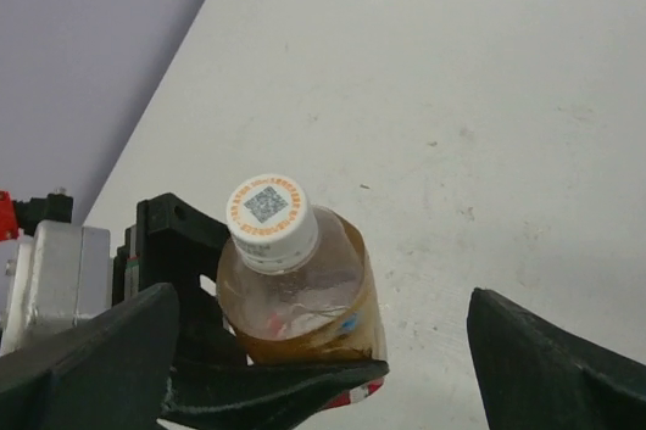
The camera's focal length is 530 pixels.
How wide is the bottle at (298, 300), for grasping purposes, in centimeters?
6.2 cm wide.

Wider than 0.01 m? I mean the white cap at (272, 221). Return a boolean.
true

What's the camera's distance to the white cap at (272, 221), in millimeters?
It's about 177 mm away.

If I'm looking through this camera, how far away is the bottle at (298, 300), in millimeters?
Close to 205 mm.

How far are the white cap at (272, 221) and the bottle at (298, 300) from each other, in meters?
I'd say 0.042 m.

